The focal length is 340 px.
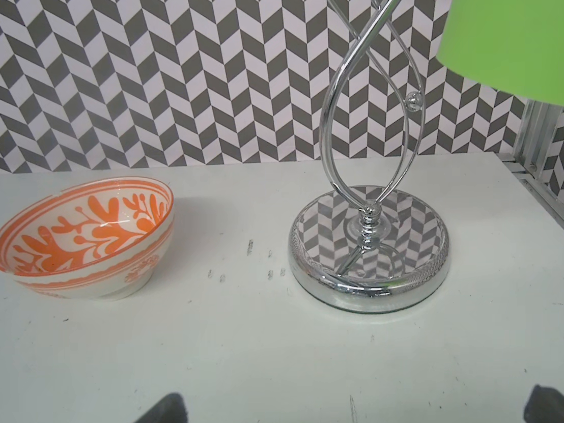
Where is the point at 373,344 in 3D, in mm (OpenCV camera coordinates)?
(64, 85, 226)

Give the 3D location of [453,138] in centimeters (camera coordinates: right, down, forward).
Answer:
(23.7, -9.4, 43.7)

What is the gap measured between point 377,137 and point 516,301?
26.0 cm

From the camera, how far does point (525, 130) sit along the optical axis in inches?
16.20

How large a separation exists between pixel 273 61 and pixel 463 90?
9.53 inches

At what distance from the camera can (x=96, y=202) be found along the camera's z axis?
12.56 inches

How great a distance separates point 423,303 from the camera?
0.25 m

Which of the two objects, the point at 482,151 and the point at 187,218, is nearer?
the point at 187,218

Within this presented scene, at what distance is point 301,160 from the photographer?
1.518 ft

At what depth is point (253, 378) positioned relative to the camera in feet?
0.72

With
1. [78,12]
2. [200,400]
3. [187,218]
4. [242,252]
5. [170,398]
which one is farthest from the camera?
[78,12]

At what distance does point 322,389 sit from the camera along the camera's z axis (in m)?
0.21

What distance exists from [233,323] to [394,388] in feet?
0.39

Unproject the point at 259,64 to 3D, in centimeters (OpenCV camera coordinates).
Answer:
(-2.2, -16.2, 41.2)

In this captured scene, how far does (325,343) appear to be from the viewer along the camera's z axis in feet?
0.76

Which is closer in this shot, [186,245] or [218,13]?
[186,245]

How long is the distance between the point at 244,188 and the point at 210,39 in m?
0.16

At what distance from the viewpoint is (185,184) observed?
1.370 feet

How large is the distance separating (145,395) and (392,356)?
15.5cm

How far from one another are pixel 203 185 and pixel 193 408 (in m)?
0.25

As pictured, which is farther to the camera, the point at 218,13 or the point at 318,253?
the point at 218,13

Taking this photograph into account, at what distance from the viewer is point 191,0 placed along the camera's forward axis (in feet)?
1.27

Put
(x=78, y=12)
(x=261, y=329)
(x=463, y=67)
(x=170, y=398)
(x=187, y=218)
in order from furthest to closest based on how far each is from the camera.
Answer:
1. (x=78, y=12)
2. (x=187, y=218)
3. (x=261, y=329)
4. (x=463, y=67)
5. (x=170, y=398)
